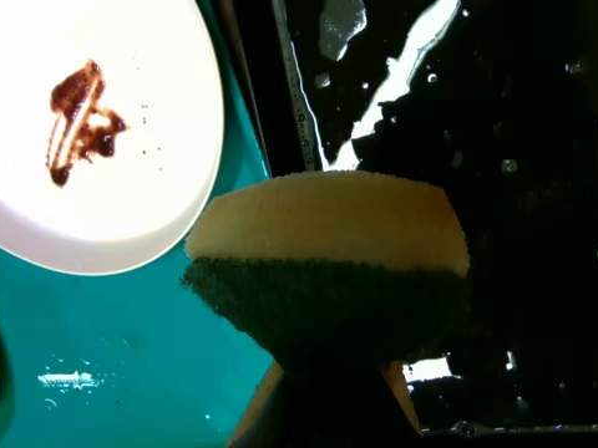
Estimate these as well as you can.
In this photo, of the glossy black tray at [558, 187] and the yellow-and-green sponge at [328, 254], the more distant one is the glossy black tray.
In this photo, of pixel [302, 312] and pixel [70, 209], the more distant one is pixel [70, 209].
In this photo, of pixel [91, 364] and pixel [502, 391], the more distant one is pixel [91, 364].
In this photo, of pixel [315, 117] and pixel [16, 173], the more distant one is pixel [16, 173].
From the viewpoint of this photo, pixel [162, 255] is 23.8 cm away.
The 3D distance between pixel [162, 255] and the glossy black tray at [558, 187] comes to 20.7 cm.
The straight-line distance between the yellow-and-green sponge at [328, 254] and pixel [302, 312] is 1.2 cm.
